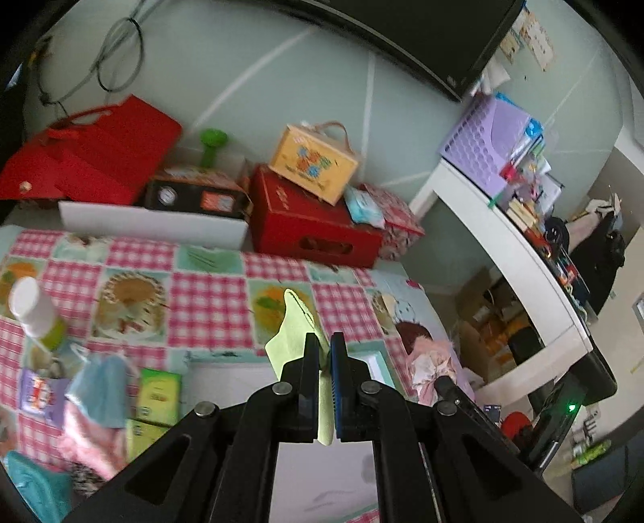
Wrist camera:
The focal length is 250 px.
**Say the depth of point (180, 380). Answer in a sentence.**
Relative to the camera, point (180, 380) sits at a depth of 22.8 cm.

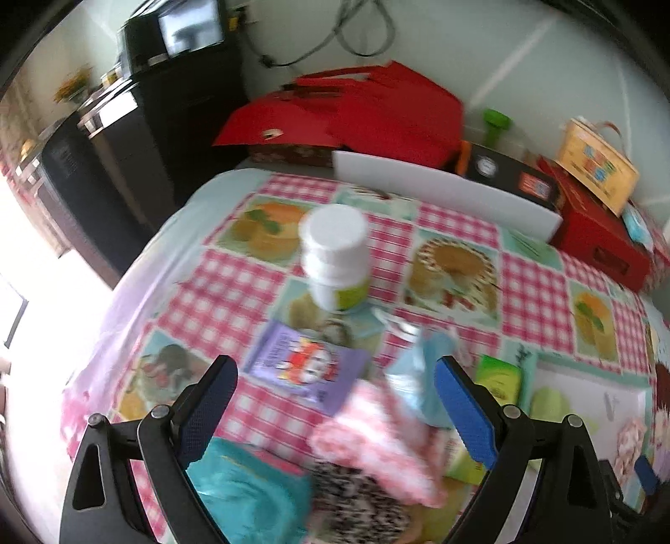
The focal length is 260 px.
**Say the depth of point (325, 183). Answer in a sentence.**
Relative to the camera, point (325, 183) sits at a depth of 37.5 cm.

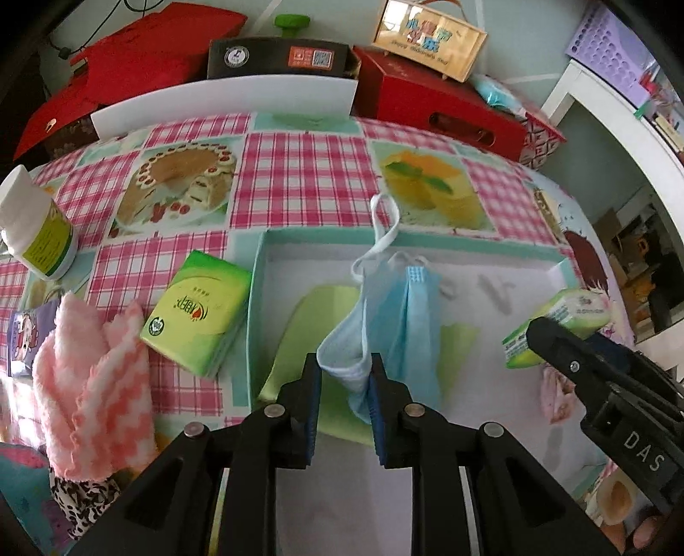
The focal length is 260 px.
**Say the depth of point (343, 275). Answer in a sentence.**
Relative to the camera, point (343, 275) sits at a depth of 16.8 cm.

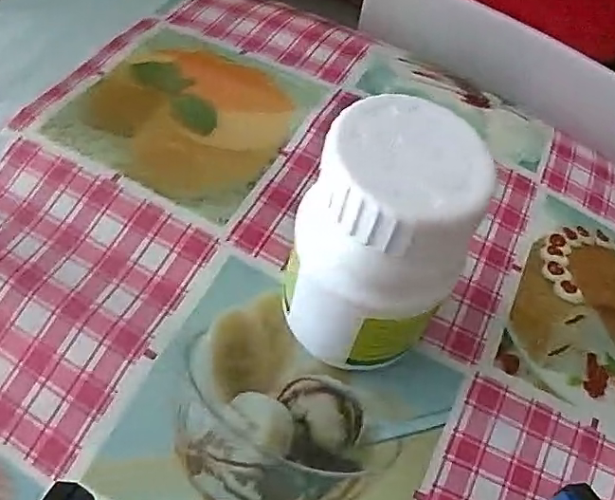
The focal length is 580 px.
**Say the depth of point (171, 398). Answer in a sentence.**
Relative to the camera, point (171, 398) sits at a depth of 21.1 cm.

